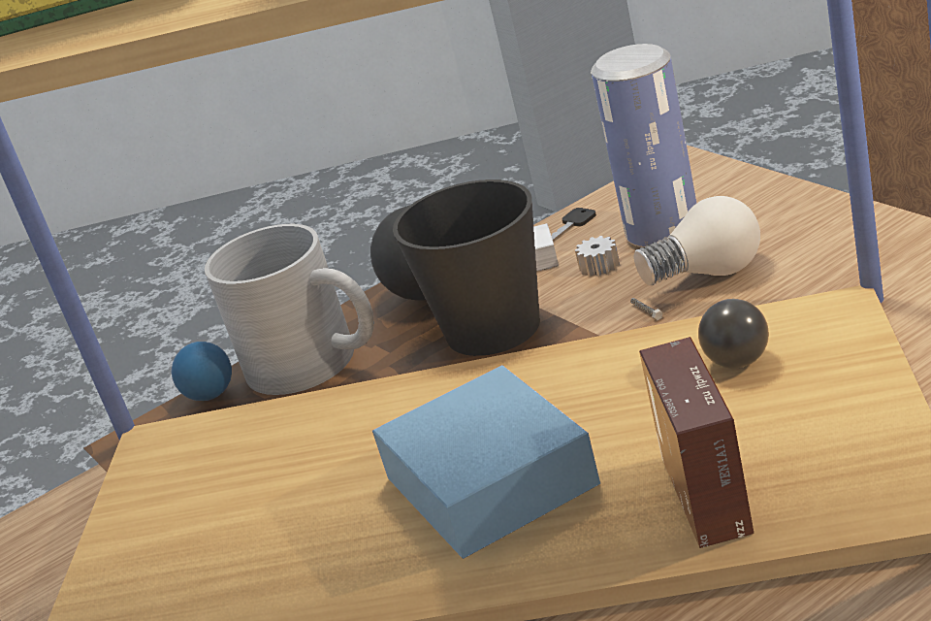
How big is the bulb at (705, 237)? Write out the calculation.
Real span ≈ 7.4 cm
Opposite edges: (645, 246), (759, 230)
Span in the image = √((759 − 645)² + (246 − 230)²) = 115 px
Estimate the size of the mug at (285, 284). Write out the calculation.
Real span ≈ 11.4 cm
Opposite edges: (264, 227), (323, 381)
Span in the image = √((323 − 264)² + (381 − 227)²) = 165 px
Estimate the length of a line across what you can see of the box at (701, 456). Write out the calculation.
Real span ≈ 10.2 cm
Opposite edges: (673, 342), (723, 541)
Span in the image = √((723 − 673)² + (541 − 342)²) = 205 px
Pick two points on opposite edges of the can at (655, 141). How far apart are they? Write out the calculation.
Real span ≈ 5.1 cm
Opposite edges: (608, 152), (684, 136)
Span in the image = √((684 − 608)² + (152 − 136)²) = 78 px
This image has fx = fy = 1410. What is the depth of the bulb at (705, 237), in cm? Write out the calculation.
Distance = focal length × real span ÷ span in the image = 1410 × 7.4 ÷ 115 = 90.7 cm
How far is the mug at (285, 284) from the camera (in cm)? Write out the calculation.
Distance = focal length × real span ÷ span in the image = 1410 × 11.4 ÷ 165 = 97.4 cm
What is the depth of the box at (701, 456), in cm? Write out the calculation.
Distance = focal length × real span ÷ span in the image = 1410 × 10.2 ÷ 205 = 70.2 cm
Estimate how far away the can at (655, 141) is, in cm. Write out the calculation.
Distance = focal length × real span ÷ span in the image = 1410 × 5.1 ÷ 78 = 92.2 cm
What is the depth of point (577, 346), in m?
0.869
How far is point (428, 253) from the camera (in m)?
0.863
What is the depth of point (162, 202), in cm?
365.7
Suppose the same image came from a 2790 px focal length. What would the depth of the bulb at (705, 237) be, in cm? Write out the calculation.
Distance = focal length × real span ÷ span in the image = 2790 × 7.4 ÷ 115 = 179.5 cm
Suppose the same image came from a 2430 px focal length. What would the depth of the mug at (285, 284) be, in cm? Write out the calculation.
Distance = focal length × real span ÷ span in the image = 2430 × 11.4 ÷ 165 = 167.9 cm
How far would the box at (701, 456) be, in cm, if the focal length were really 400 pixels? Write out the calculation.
Distance = focal length × real span ÷ span in the image = 400 × 10.2 ÷ 205 = 19.9 cm
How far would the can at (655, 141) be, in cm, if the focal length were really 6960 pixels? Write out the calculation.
Distance = focal length × real span ÷ span in the image = 6960 × 5.1 ÷ 78 = 455.1 cm
